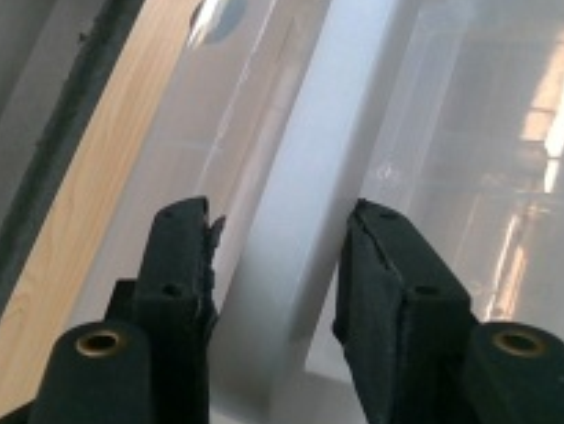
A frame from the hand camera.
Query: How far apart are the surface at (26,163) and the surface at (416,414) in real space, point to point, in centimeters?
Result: ~149.8 cm
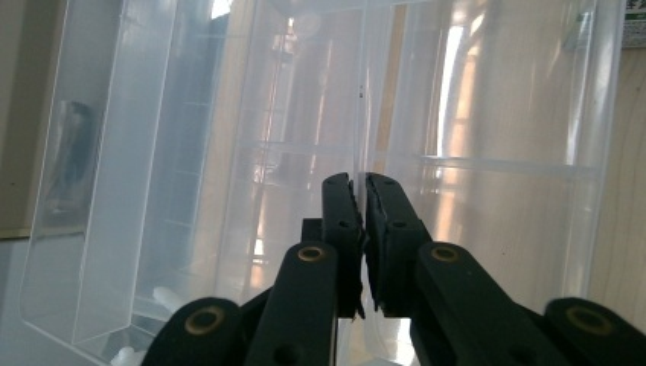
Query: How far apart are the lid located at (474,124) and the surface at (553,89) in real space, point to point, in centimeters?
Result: ~5.8 cm
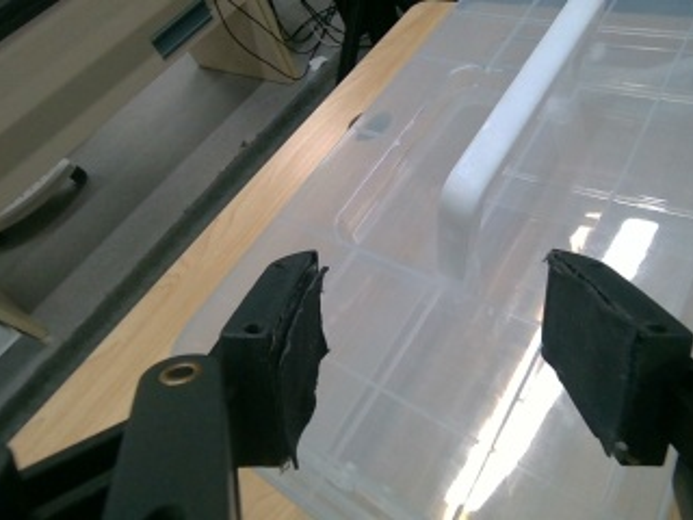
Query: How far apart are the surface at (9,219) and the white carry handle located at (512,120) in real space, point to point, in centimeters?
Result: ~188.5 cm
